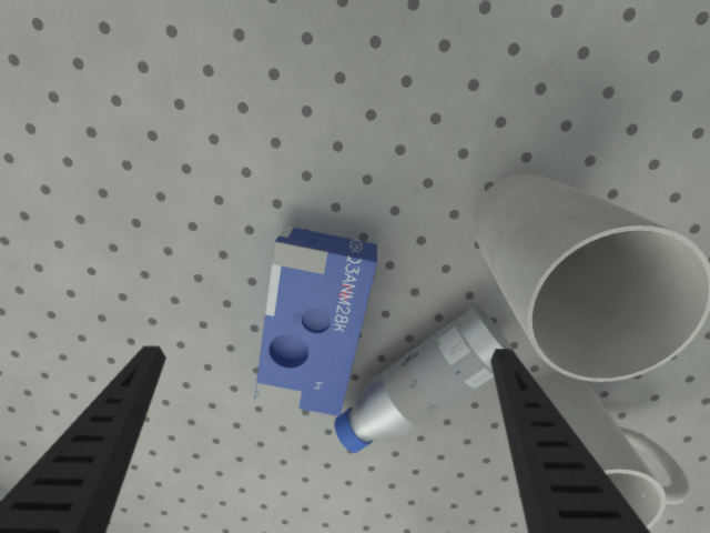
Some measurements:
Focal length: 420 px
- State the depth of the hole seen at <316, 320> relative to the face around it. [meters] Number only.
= 0.004
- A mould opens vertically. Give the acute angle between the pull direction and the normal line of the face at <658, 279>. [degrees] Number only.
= 89
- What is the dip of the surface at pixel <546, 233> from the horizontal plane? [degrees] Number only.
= 89
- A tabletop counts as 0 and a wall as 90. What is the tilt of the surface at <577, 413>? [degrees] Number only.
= 90
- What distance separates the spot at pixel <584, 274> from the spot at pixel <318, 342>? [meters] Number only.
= 0.167
